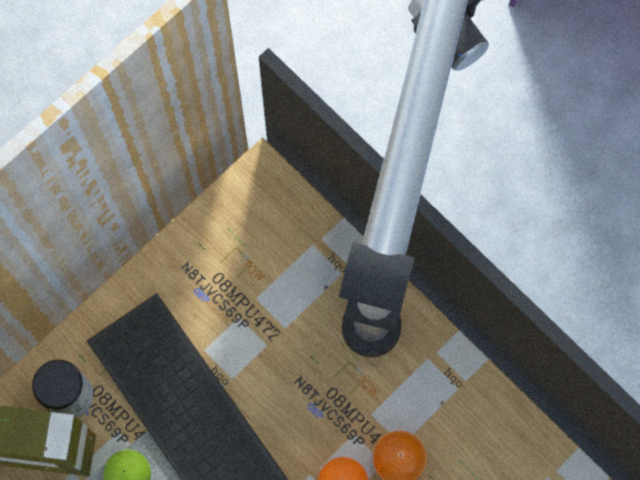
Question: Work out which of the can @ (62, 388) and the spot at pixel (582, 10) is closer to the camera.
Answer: The can @ (62, 388)

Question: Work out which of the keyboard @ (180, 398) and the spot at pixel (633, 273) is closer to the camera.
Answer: The keyboard @ (180, 398)

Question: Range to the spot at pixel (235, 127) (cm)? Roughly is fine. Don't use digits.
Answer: Two hundred forty-five centimetres

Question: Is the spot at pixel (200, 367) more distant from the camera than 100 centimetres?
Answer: Yes

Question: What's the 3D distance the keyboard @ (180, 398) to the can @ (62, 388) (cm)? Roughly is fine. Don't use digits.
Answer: Nineteen centimetres

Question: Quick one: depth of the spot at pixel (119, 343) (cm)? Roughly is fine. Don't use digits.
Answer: Two hundred twenty-nine centimetres

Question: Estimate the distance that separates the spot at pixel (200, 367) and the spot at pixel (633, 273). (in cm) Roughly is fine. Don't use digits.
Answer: One hundred twenty centimetres

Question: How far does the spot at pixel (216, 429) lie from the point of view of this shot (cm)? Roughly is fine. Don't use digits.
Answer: Two hundred twenty-six centimetres

